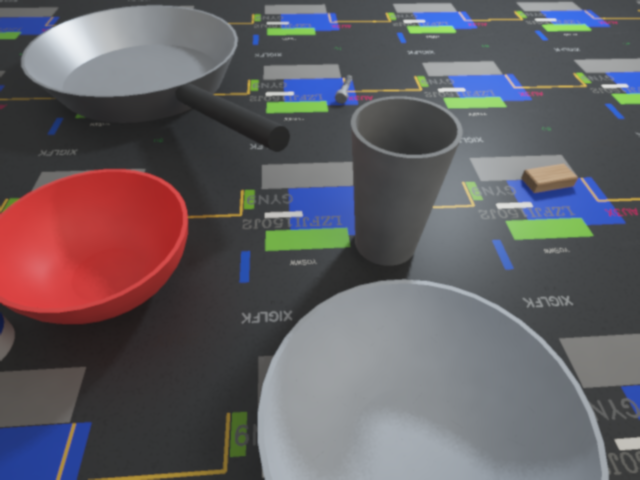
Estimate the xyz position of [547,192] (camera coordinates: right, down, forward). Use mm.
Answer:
(215, -45, 431)

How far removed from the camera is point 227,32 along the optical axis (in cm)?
57.3

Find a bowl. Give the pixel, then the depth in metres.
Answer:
(90, 245), 0.368 metres

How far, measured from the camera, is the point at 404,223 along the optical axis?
0.325 m

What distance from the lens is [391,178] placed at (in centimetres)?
29.1

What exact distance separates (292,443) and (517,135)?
40.6 cm

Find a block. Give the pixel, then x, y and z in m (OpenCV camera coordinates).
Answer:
(549, 178), at (0.215, -0.058, 0.427)

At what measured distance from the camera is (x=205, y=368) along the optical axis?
0.302m

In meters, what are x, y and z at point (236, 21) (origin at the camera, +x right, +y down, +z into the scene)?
(-0.127, -0.333, 0.695)

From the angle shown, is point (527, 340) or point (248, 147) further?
point (248, 147)

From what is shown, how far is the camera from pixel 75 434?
272 millimetres

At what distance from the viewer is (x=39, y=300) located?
1.047 ft

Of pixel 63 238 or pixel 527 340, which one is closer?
pixel 527 340

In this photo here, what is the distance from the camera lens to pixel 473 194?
428 mm

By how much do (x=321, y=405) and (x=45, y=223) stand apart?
253 millimetres

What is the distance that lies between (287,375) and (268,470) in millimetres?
59

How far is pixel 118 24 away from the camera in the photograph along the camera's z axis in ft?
1.996

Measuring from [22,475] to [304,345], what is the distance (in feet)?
0.568

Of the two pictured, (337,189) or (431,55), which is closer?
(337,189)
